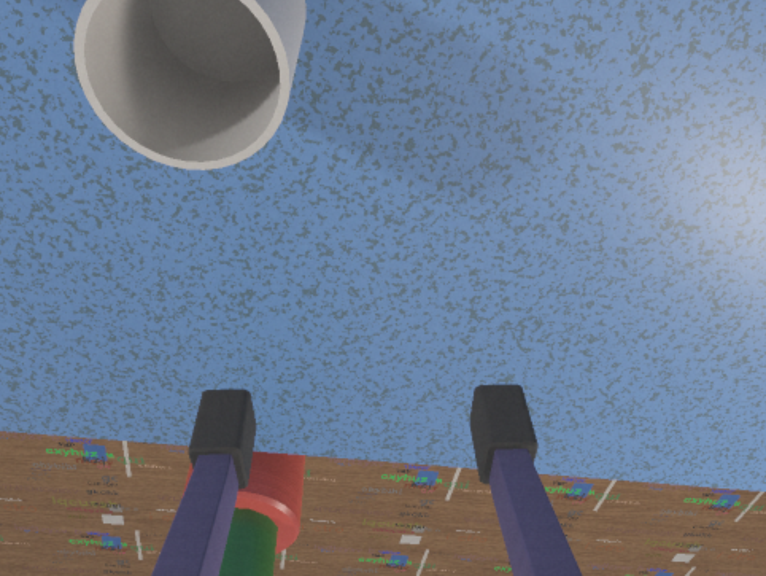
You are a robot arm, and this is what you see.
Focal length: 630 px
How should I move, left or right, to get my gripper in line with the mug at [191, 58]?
left
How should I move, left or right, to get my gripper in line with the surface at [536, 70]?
right
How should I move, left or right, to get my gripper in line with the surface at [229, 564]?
left
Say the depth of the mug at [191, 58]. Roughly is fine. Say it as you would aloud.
two hundred sixty-six millimetres
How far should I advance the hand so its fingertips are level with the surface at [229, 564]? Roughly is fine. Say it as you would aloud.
one hundred fifteen millimetres
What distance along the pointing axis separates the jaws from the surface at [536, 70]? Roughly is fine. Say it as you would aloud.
one hundred eighty-two millimetres
